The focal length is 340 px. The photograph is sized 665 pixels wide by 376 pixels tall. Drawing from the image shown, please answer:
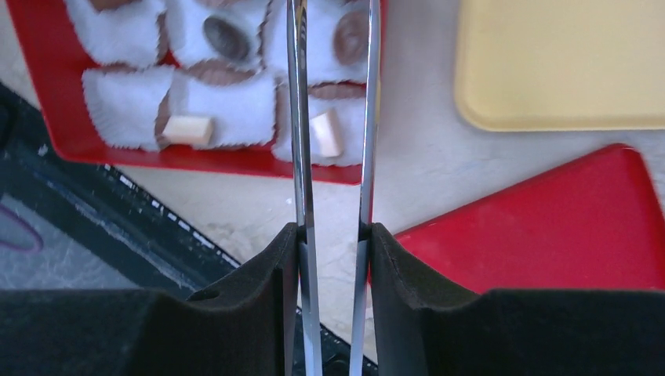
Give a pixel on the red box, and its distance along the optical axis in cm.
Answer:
[47,86], 24.8 cm

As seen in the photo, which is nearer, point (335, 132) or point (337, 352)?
point (335, 132)

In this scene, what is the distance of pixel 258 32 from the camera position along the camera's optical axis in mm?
250

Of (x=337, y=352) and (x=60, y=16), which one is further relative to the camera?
(x=337, y=352)

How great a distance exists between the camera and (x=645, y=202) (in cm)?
27.8

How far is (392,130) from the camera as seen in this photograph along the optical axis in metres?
0.284

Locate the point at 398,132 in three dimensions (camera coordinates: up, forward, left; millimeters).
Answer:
(51, 284, -50)

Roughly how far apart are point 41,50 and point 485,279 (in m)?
0.410

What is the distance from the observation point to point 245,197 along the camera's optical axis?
329 mm

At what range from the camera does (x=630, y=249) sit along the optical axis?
0.296m

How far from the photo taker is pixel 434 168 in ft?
0.955

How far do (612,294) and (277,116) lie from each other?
26.4 centimetres

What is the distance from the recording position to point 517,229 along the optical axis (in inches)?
11.89

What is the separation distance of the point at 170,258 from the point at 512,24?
1.251 ft

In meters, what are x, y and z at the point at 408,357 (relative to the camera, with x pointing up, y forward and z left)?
(-0.029, 0.061, -0.013)

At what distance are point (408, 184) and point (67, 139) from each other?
28.1 cm

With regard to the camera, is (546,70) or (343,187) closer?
(546,70)

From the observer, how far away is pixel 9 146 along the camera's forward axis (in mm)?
334
